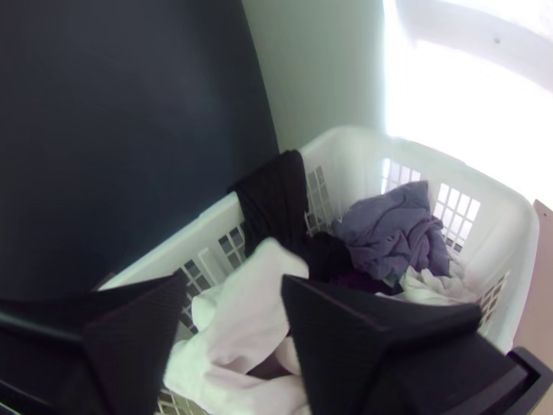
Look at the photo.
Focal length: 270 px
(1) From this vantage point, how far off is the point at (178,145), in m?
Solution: Around 0.799 m.
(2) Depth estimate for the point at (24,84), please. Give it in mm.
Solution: Somewhere near 381 mm.
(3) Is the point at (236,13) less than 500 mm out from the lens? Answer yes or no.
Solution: no
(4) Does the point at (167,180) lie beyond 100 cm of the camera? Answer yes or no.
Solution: no
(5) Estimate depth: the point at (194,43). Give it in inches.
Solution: Approximately 27.4 in.
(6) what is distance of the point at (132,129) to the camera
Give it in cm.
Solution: The point at (132,129) sits about 66.8 cm away.
